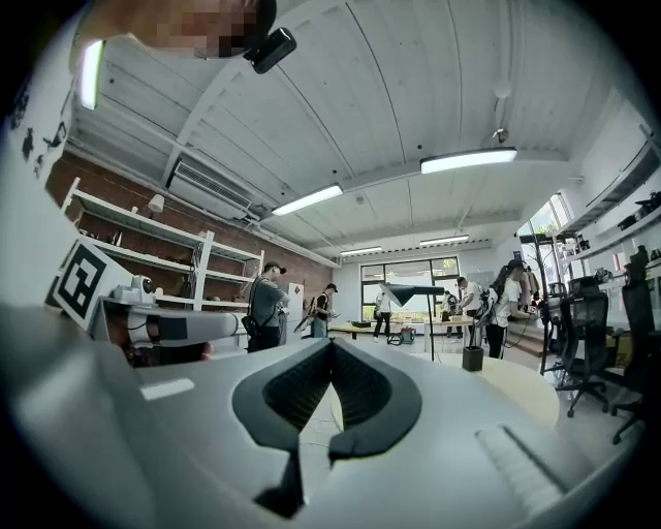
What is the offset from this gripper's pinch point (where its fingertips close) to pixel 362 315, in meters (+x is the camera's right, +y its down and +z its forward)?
(0.929, 1.617, 4.741)

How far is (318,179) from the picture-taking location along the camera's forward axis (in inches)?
77.99

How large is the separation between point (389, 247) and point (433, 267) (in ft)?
4.909

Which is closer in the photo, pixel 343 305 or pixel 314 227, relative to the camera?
pixel 314 227

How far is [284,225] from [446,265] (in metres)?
4.648

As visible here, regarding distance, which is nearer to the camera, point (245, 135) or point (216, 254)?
point (245, 135)

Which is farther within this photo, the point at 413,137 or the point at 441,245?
the point at 441,245

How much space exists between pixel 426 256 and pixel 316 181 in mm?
3971

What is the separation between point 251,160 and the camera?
63.64 inches

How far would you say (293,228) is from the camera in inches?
136.87

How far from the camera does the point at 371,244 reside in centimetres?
436.3

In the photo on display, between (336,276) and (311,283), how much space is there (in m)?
1.092

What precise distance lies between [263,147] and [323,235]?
2495 mm

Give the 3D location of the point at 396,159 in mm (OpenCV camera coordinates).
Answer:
(743, -1237, 1581)

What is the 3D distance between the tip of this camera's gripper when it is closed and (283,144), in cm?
198.5

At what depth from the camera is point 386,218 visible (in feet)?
9.640

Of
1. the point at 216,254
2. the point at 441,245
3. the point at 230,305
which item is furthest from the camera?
the point at 441,245

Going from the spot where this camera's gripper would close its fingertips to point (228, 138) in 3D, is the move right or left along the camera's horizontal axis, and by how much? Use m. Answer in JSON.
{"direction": "left", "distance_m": 1.157}

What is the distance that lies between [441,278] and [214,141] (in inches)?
225.96

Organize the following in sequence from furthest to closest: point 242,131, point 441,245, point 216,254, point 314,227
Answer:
point 441,245
point 314,227
point 216,254
point 242,131

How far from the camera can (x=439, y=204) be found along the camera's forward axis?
2.302m

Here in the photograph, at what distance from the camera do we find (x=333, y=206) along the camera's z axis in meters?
2.614

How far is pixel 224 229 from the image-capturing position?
2.473 meters

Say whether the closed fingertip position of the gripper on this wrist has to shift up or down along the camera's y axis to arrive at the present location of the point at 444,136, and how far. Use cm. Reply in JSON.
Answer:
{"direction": "up", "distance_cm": 138.2}

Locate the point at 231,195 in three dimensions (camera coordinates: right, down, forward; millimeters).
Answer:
(-1503, -1009, 1972)

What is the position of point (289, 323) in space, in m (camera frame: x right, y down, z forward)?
(-0.844, 1.164, 2.856)

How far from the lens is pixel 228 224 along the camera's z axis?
2.542 metres
